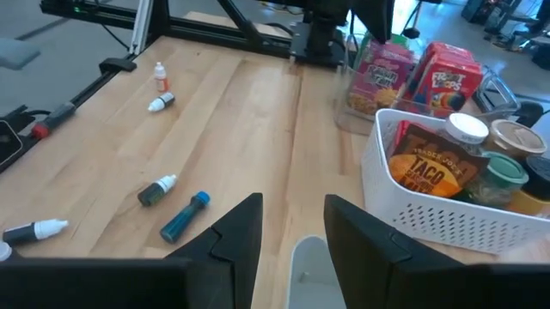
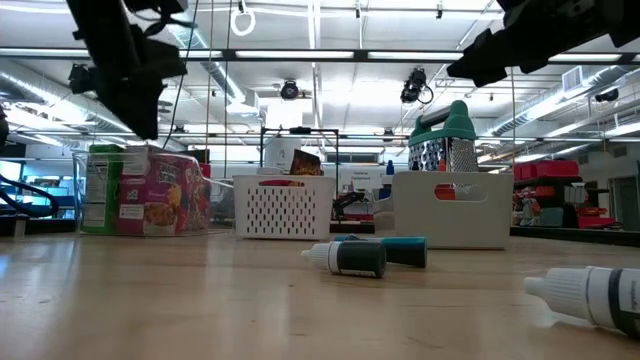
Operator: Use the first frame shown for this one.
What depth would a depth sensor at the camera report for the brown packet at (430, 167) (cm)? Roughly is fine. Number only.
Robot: 30
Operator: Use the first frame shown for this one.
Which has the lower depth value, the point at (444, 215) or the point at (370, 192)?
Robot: point at (444, 215)
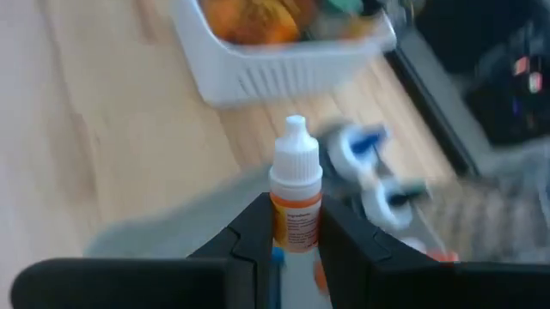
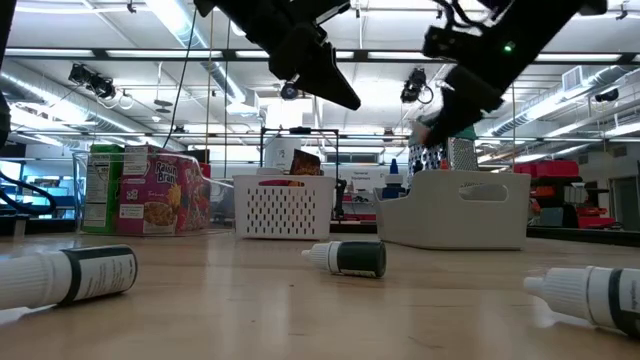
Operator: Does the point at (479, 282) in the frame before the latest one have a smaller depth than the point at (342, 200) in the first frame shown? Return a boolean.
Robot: true
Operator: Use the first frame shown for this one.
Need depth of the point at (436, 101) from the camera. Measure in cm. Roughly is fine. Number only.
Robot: 45
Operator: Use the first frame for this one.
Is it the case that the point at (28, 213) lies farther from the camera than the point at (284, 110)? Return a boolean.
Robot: false
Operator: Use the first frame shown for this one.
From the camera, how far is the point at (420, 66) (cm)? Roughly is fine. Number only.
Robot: 46
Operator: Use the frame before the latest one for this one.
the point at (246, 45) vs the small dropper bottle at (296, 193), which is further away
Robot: point at (246, 45)
